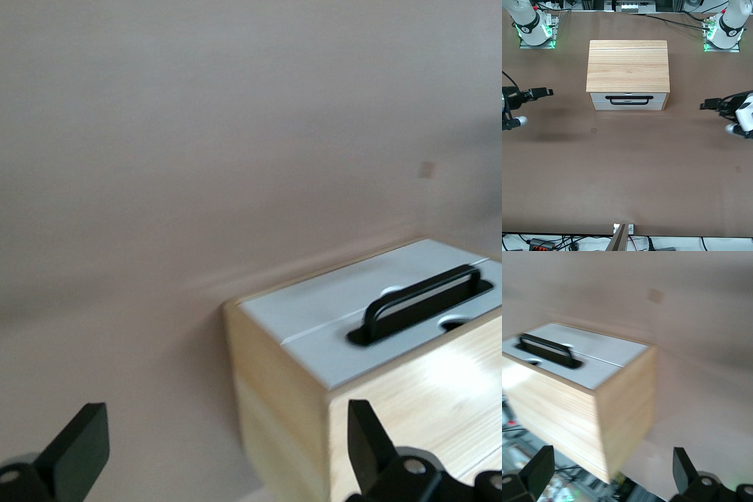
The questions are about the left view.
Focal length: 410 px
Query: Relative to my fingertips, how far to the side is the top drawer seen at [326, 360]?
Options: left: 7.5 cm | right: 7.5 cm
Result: right: 7.5 cm
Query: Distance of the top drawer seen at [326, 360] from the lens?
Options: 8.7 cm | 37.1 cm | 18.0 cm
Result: 37.1 cm
